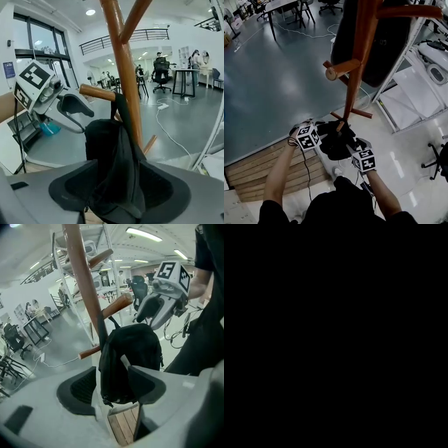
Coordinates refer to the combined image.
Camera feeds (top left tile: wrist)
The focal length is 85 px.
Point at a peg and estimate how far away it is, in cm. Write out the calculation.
Pixel: (98, 93)
Edge pixels: (79, 88), (115, 96)
Apparent size = √((115 − 79)² + (96 − 88)²) = 37 px
Actual size ≈ 6.2 cm
Distance = focal length × actual size / apparent size = 85 × 6.2 / 37 = 14.2 cm
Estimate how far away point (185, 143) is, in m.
0.819
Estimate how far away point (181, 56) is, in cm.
318.6
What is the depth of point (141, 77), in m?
2.254
